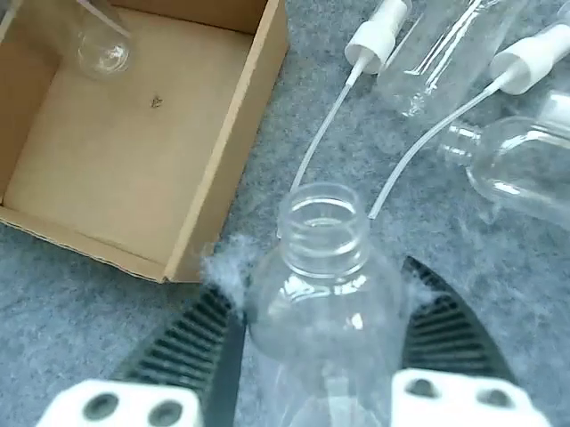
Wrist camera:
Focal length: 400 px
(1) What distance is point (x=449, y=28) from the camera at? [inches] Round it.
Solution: 9
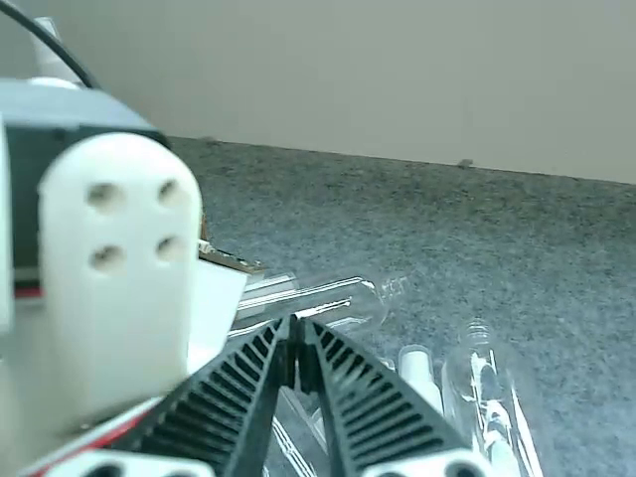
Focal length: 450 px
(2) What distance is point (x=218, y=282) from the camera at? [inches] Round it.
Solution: 6
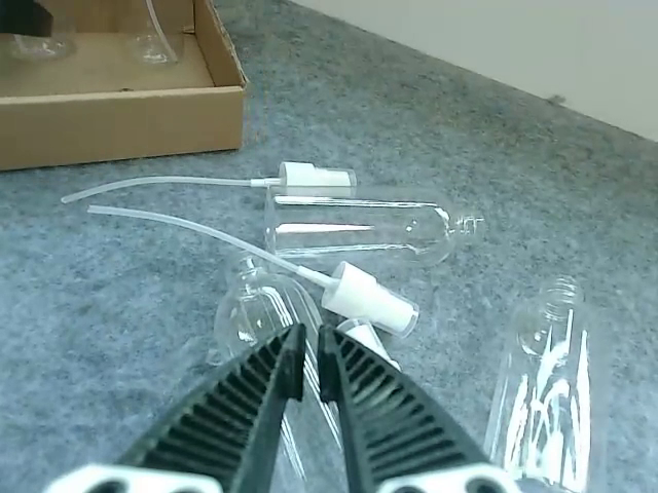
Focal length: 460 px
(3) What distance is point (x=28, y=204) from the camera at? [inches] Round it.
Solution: 9
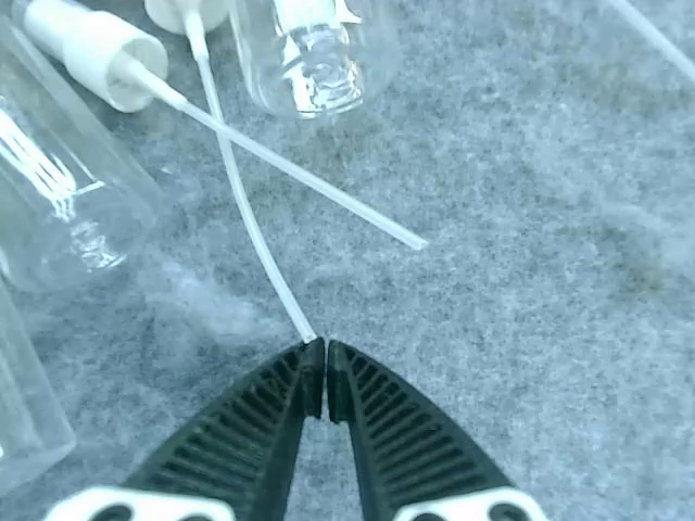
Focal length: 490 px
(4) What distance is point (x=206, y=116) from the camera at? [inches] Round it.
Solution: 6
